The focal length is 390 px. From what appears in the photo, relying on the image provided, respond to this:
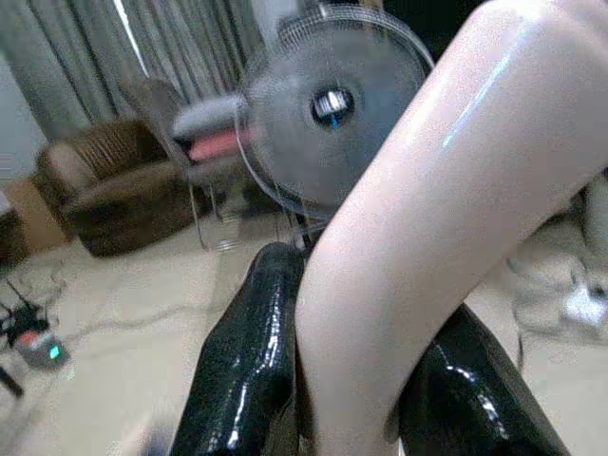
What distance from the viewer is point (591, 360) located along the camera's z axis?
795 millimetres

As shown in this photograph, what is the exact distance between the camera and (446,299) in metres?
0.059

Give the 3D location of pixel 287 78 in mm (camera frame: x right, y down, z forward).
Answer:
(-36, -307, 806)

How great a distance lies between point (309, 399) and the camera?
0.065m

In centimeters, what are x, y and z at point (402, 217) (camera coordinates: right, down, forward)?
(1.5, -0.1, 5.8)

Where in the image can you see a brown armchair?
[115, 181]

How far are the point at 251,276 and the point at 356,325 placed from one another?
0.022m

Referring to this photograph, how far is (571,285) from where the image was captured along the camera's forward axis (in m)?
0.957

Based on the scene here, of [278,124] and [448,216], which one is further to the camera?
[278,124]

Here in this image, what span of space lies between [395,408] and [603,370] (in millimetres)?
961

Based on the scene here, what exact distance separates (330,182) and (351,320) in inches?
29.88

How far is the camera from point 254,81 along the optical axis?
2.724 feet

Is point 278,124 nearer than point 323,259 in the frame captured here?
No

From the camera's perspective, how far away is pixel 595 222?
3.285 ft

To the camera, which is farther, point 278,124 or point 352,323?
point 278,124

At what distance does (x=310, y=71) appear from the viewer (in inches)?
31.29

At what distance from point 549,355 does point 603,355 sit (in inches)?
3.90

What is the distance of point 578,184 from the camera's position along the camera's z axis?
6.2cm
